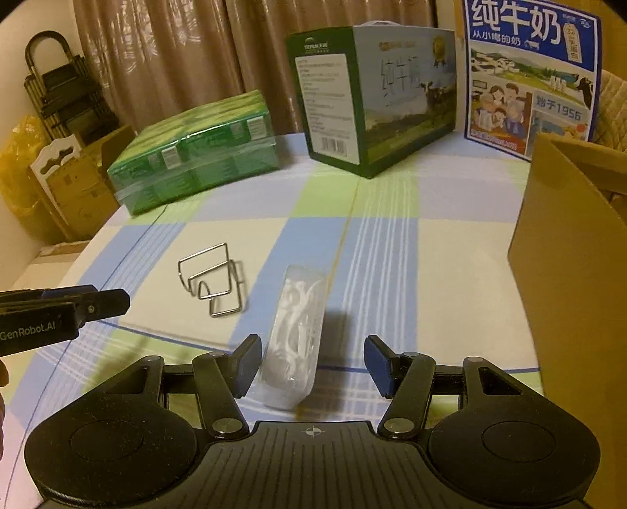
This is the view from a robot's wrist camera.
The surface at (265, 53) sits 103.3 cm from the camera.
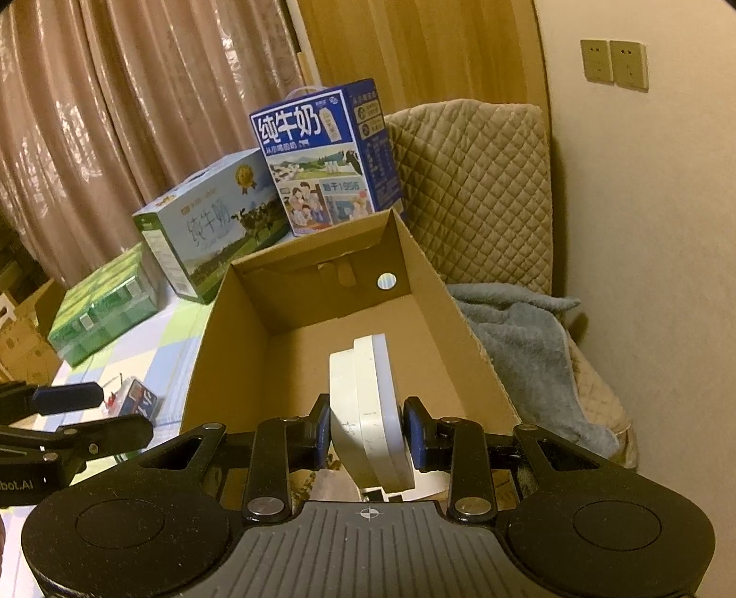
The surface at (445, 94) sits 63.6 cm from the camera.
